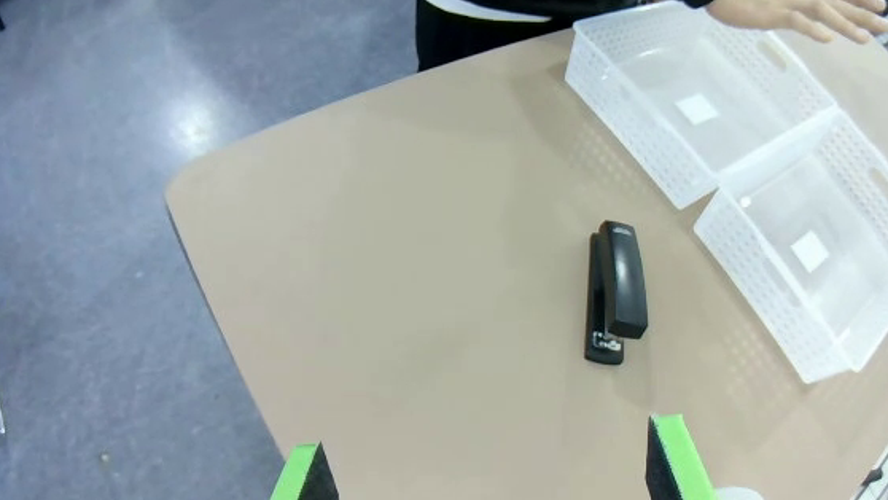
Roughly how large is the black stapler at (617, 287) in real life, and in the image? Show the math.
True size ~ 11.8 cm
Edge pixels: (614, 364), (621, 224)
Size in pixels = sqrt((621 - 614)**2 + (364 - 224)**2) = 140 px
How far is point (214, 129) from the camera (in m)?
1.61
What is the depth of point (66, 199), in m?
1.44
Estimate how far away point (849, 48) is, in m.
0.78
